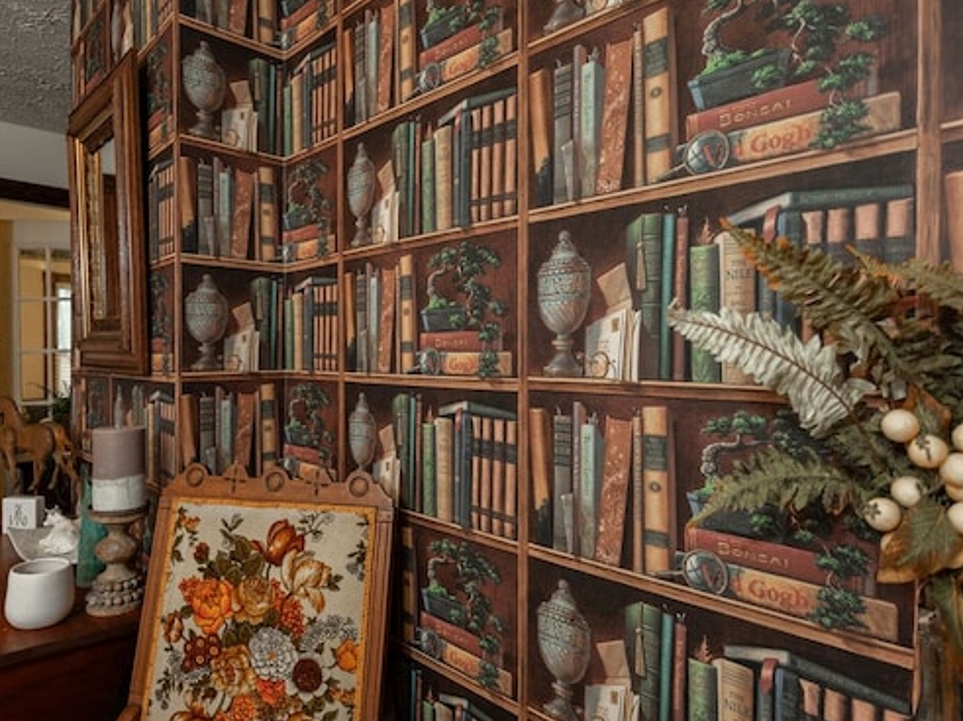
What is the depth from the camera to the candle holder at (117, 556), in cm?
159.1
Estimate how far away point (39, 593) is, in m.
1.440
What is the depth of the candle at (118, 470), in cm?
160.4
